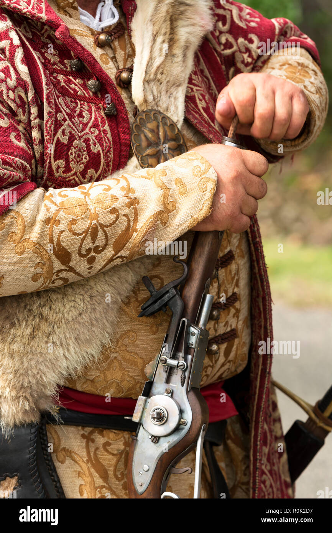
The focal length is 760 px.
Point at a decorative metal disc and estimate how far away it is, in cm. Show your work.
Location: (155, 139)
Edge pixels: (140, 111), (167, 160)
Apparent size = √((167 - 140)² + (160 - 111)²) = 56 px
Physical size ≈ 7.0 cm
Depth = focal length · physical size / apparent size = 760 · 7.0 / 56 = 95.0 cm
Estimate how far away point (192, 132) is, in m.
1.01
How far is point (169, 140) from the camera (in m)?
0.95
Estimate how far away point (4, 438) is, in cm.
92.7
